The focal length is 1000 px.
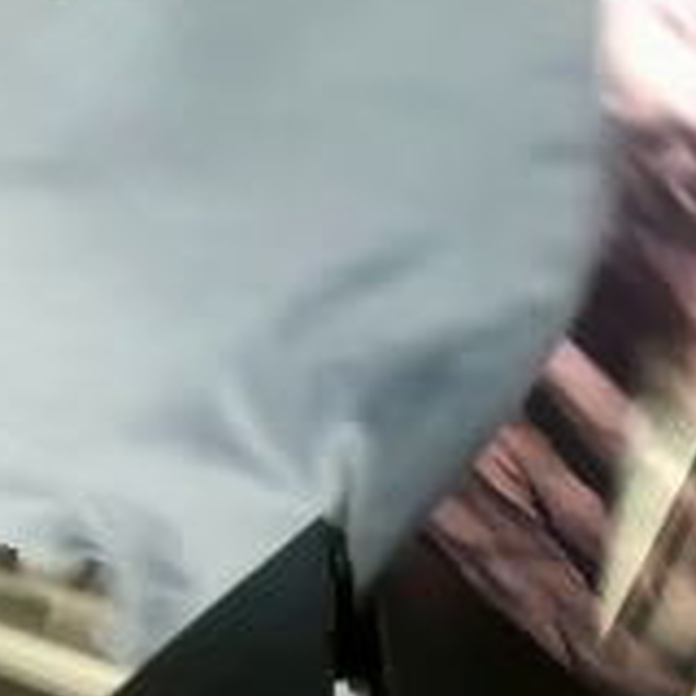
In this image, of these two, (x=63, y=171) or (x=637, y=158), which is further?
(x=63, y=171)

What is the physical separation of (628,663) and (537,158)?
0.14 meters

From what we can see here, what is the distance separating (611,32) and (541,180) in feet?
0.09

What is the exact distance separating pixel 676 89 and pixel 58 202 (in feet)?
0.44

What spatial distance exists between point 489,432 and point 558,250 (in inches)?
2.09

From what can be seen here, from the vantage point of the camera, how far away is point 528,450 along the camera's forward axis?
0.696ft

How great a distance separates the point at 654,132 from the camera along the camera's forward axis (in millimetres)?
148

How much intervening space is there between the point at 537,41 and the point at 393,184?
38 mm

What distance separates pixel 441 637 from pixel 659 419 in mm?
74

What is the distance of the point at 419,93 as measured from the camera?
0.16 meters

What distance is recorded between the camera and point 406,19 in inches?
6.04

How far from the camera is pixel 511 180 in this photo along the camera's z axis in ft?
0.54

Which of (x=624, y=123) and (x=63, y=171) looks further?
(x=63, y=171)

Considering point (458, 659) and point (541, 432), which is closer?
point (458, 659)

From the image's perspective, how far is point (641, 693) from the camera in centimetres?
24.9

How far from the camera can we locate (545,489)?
21.8 centimetres

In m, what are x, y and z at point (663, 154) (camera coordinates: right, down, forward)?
(0.046, -0.028, 0.150)

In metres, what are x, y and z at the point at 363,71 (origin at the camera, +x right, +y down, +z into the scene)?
(0.002, -0.044, 0.163)

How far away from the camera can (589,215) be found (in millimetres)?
165

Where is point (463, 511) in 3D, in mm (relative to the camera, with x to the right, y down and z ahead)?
(28, 39, 238)

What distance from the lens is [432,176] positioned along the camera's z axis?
17.0cm
